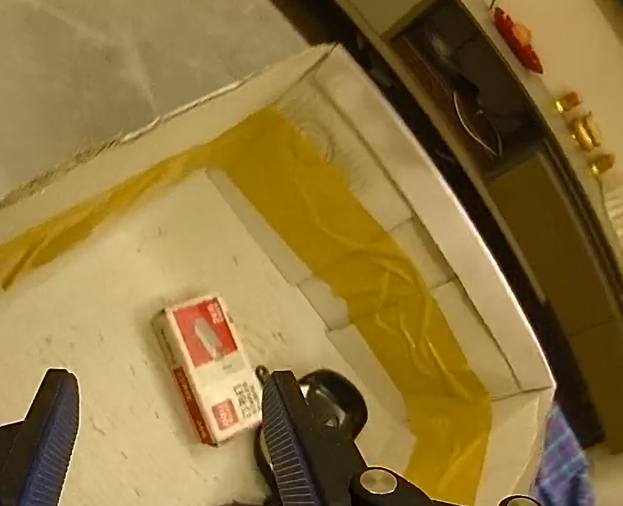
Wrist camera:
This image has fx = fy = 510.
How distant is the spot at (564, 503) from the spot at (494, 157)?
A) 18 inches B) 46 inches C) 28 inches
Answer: B
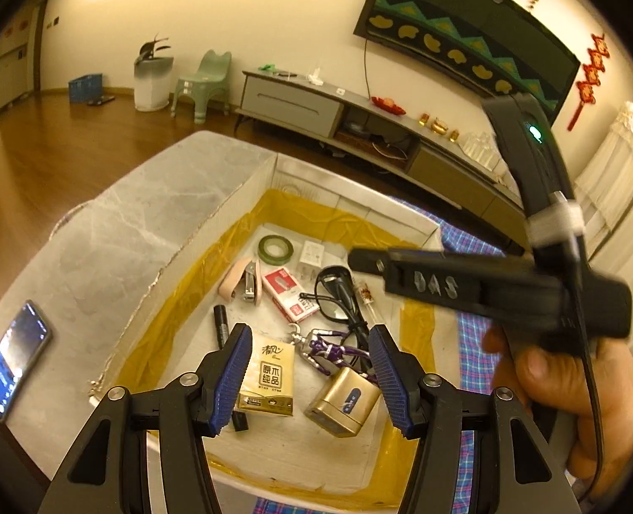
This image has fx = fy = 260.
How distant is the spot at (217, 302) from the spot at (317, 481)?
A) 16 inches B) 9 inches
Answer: B
